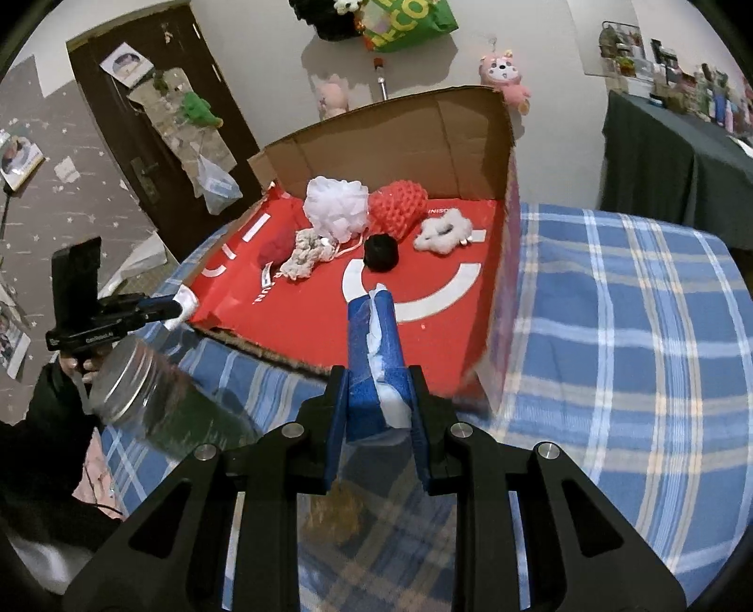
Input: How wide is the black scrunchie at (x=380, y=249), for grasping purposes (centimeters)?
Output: Close to 3.2 cm.
